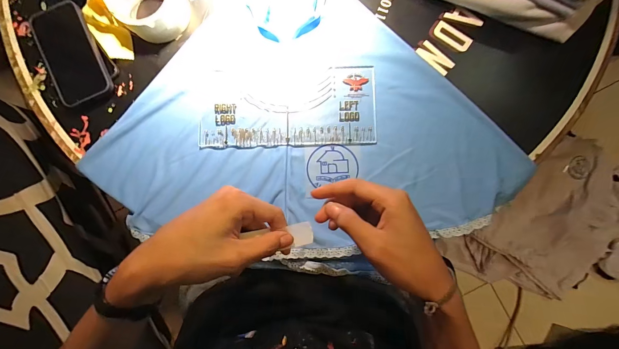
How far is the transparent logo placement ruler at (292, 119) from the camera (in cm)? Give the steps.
Edges: (201, 118), (375, 112)
Physical size ≈ 25.7 cm
Size in the image = √((375 − 201)² + (118 − 112)²) = 174 px
Focal length ≈ 270 px
Distance = focal length × physical size ÷ size in the image = 270 × 25.7 ÷ 174 = 39.9 cm
